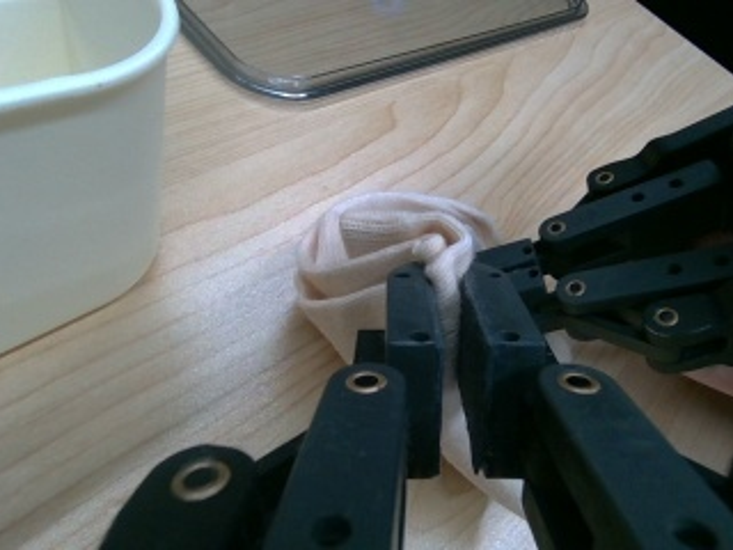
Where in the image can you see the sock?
(367, 241)

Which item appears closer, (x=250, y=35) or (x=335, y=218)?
(x=335, y=218)

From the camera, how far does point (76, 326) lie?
0.137 m

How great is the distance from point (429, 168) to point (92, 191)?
142mm

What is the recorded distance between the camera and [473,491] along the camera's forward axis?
142 mm

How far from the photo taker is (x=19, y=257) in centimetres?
10.1

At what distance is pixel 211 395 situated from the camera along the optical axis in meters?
0.137

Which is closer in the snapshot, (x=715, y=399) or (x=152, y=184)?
(x=152, y=184)

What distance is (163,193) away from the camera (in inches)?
6.61

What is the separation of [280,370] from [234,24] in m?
0.167

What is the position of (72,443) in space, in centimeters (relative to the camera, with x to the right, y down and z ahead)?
(-7.0, 4.0, 12.1)

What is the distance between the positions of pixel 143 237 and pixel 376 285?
0.201ft

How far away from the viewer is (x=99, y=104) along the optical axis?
0.277 feet

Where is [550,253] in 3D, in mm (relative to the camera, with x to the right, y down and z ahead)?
(54, -6, 143)

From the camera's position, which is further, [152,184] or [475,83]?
[475,83]

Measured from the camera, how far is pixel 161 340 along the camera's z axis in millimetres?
141

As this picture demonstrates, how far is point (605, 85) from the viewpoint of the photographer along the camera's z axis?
0.308 meters

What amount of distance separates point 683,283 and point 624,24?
1.209 feet
